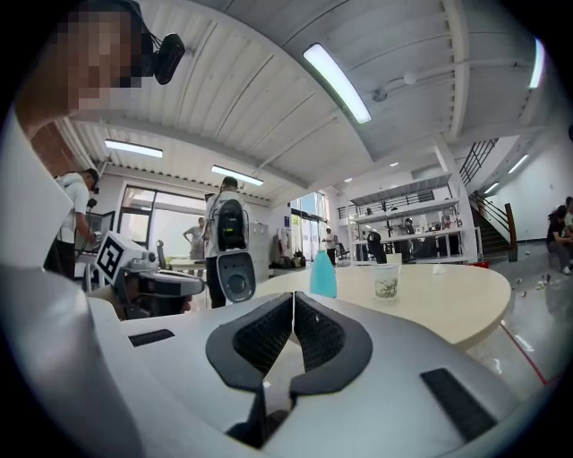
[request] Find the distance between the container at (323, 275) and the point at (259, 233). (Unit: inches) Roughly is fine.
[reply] I get 166 inches.
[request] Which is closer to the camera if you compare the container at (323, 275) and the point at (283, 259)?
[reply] The container at (323, 275) is closest.
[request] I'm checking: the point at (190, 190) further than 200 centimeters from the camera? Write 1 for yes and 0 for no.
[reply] 1
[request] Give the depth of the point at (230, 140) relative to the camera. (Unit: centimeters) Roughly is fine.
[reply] I'd say 216 centimeters.
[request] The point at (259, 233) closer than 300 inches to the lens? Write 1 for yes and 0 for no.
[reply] 1
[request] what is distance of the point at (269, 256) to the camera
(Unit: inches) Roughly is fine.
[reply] Looks like 199 inches.
